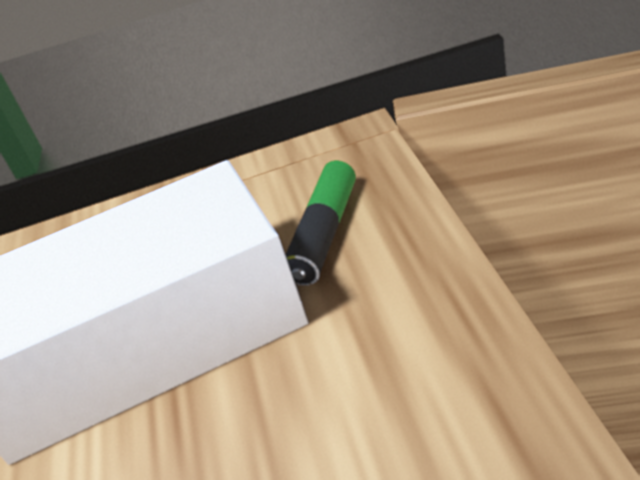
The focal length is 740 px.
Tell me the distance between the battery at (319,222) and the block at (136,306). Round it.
Approx. 2 inches

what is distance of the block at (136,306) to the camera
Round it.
Approx. 6 inches

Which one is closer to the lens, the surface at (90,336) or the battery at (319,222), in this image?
The surface at (90,336)

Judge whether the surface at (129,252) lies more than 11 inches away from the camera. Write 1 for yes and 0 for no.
0

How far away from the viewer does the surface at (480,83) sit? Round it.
Approx. 10 inches

